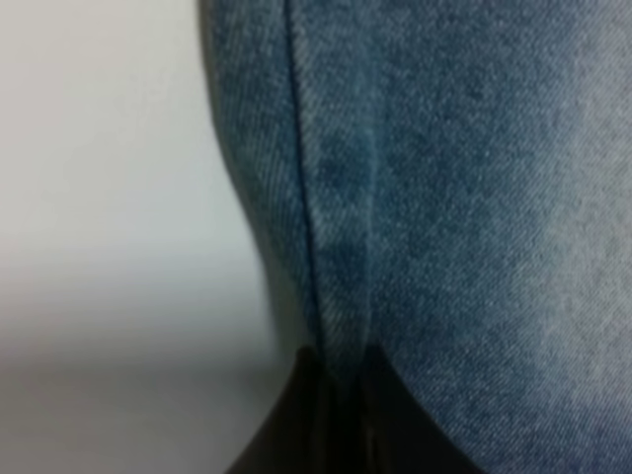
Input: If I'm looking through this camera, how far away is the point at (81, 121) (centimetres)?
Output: 9.9 cm
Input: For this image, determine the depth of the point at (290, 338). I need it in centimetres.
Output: 12.0 cm
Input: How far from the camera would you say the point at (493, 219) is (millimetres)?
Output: 118 mm
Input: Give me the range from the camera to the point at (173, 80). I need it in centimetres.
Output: 10.1 cm
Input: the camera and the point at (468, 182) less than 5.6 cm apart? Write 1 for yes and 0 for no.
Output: 0
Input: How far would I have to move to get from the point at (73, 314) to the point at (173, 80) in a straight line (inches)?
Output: 1.8 in
